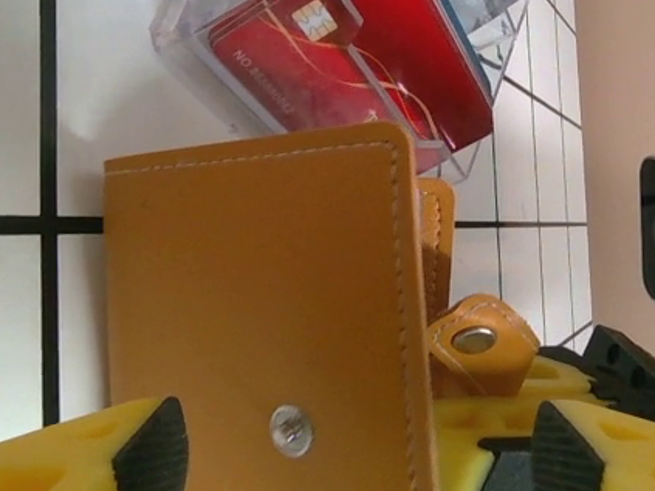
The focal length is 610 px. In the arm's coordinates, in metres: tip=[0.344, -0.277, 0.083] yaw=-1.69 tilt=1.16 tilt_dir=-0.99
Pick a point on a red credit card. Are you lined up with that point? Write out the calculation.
Red credit card: at (293, 45)
Going straight down, the gripper lands at: (60, 394)
Offset right in the picture ≈ 0.042 m
Offset up in the picture ≈ 0.089 m
Picture right, in the arm's axes = (cos(yaw), sin(yaw)) = (cos(-1.69), sin(-1.69)) = (-0.119, -0.993)
Picture up, in the arm's axes = (-sin(yaw), cos(yaw)) = (0.993, -0.119)
Move = offset right * picture right + offset up * picture up = 0.042 * (-0.119, -0.993) + 0.089 * (0.993, -0.119) = (0.083, -0.052) m
Goal = tip + move = (0.344, -0.277) + (0.083, -0.052) = (0.427, -0.329) m
Distance to move = sqrt(0.083^2 + (-0.052)^2) = 0.098 m
Lined up (within 0.02 m)? 0.098 >= 0.02, so no
